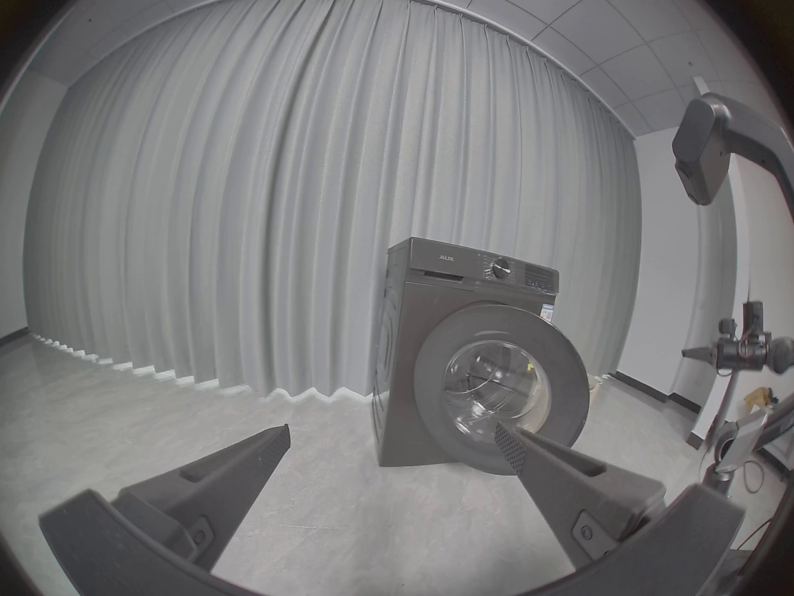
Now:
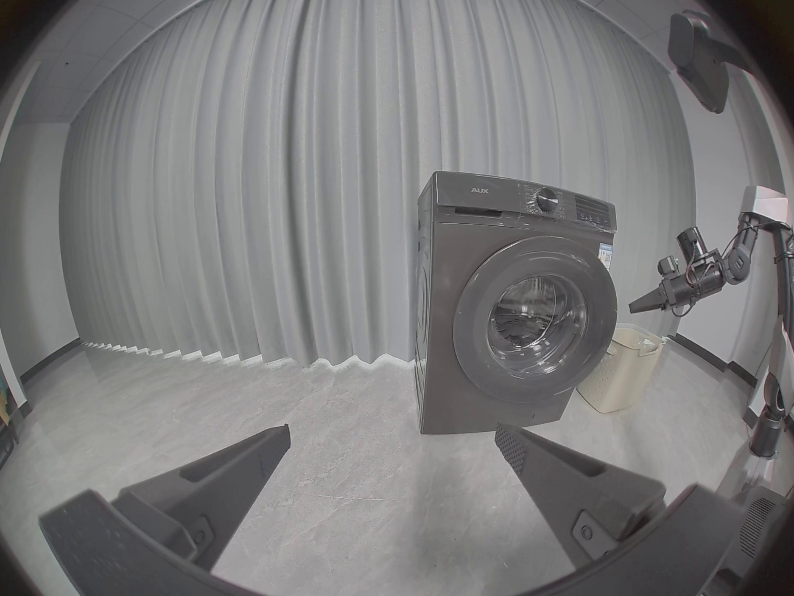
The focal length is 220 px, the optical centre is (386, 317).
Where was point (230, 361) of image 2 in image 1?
[184, 382]
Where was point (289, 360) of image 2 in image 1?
[245, 388]
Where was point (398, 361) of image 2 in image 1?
[356, 395]
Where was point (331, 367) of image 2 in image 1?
[289, 398]
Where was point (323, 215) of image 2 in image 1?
[298, 250]
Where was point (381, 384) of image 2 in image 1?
[339, 418]
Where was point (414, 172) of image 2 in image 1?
[388, 222]
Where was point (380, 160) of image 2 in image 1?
[358, 206]
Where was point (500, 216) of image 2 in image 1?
[461, 280]
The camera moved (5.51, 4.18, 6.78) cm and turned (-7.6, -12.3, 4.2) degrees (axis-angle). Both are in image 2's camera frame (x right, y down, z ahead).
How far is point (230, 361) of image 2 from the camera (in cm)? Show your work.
Same point in image 1: (184, 382)
Lens distortion: too large to triangulate
Depth ≈ 123.6 cm
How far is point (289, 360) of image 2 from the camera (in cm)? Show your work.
Same point in image 1: (245, 388)
Lens distortion: too large to triangulate
Depth ≈ 126.9 cm
